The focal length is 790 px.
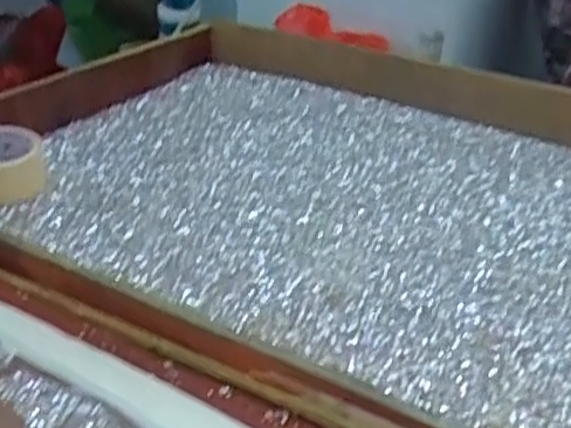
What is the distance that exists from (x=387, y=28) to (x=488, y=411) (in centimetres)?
108.4

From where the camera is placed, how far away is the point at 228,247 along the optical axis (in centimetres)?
75.8

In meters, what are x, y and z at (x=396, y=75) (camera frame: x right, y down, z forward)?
(0.158, -0.198, 1.127)

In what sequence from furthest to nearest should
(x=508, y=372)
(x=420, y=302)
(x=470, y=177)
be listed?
(x=470, y=177) > (x=420, y=302) > (x=508, y=372)

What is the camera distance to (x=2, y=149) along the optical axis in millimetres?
855

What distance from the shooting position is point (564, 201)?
0.85 metres

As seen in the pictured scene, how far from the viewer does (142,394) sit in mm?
575

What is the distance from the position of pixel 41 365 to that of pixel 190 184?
32.1 centimetres

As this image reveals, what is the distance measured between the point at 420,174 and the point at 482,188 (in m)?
0.07

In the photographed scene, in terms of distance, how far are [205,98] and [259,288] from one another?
0.46 meters

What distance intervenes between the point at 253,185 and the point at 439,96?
36.2cm

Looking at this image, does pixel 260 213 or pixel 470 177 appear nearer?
pixel 260 213

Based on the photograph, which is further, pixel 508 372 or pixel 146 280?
pixel 146 280

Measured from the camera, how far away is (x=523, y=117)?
3.276ft

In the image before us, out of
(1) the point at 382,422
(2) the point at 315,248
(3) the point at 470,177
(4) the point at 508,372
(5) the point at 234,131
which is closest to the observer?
(1) the point at 382,422

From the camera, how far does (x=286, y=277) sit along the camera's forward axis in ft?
2.31

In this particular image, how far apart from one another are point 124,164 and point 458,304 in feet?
1.36

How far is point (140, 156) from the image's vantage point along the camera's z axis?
90.6 cm

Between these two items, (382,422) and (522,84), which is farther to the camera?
(522,84)

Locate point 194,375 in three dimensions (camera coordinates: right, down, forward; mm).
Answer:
(-69, 123, 604)

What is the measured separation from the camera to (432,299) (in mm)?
681

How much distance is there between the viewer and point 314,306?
67.0cm

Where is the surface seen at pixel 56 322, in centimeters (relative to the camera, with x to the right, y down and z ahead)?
(-18.8, 8.9, 65.4)
